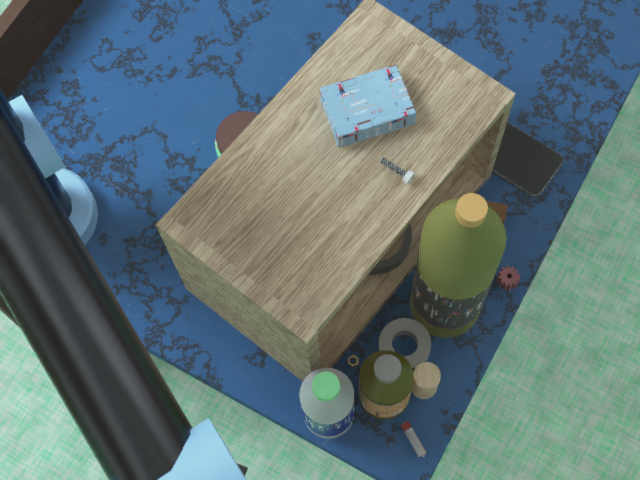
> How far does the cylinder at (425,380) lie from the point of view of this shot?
3.9 feet.
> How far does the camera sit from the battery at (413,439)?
4.0 feet.
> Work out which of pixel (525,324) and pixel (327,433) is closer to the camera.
Pixel (327,433).
